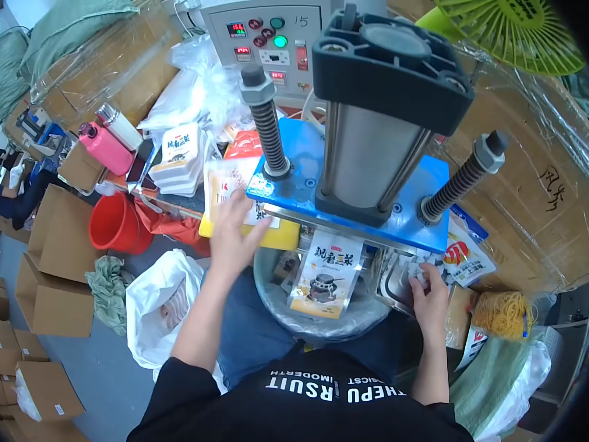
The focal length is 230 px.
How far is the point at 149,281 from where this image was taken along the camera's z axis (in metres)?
0.694

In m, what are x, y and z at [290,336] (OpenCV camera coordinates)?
(-0.005, 0.279, 0.501)

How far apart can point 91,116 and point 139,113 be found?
0.212 m

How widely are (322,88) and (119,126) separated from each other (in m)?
0.716

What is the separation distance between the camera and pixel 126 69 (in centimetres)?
43.2

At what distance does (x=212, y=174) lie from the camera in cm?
44.9

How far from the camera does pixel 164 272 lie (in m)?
0.701

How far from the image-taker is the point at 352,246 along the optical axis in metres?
0.393

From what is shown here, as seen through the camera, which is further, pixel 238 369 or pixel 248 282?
pixel 248 282

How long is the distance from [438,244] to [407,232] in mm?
42

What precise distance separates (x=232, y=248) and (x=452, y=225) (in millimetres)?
352

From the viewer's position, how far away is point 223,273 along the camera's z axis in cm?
31.0

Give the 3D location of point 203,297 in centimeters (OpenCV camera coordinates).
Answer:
(-13.3, 11.3, 30.1)

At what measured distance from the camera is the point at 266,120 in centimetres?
17.4

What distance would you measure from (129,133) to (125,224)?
632mm

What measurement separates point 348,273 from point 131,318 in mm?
732

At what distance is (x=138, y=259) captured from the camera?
118.3 cm

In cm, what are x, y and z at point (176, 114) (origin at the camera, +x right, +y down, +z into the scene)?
(-35.5, -32.7, 57.0)

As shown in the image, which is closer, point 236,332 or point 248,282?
point 236,332

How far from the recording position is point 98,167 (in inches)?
21.90
